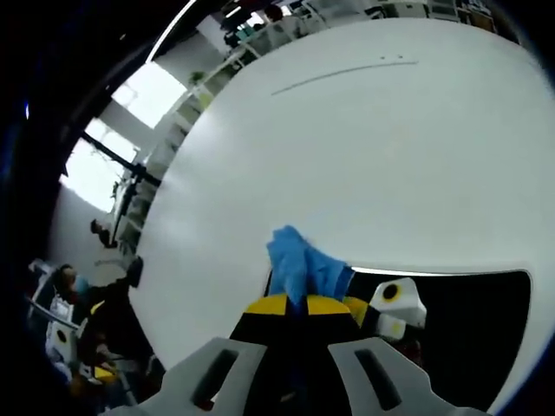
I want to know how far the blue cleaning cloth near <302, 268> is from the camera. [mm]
From the viewpoint of this photo, the blue cleaning cloth near <302, 268> is 108 mm away.

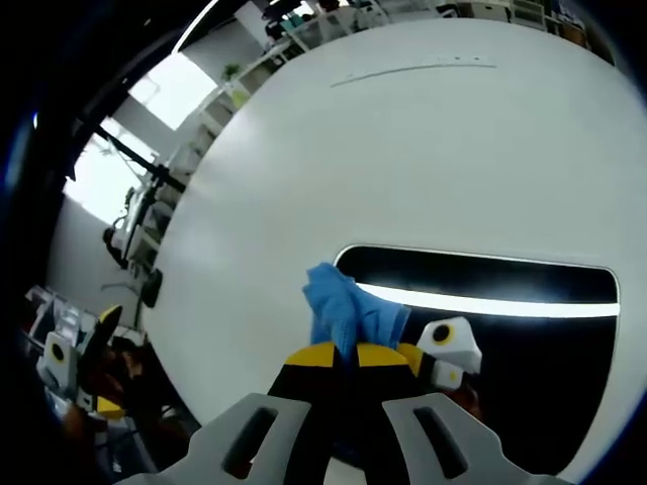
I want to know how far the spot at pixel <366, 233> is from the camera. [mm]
From the viewpoint of this photo, the spot at pixel <366, 233> is 163 mm away.

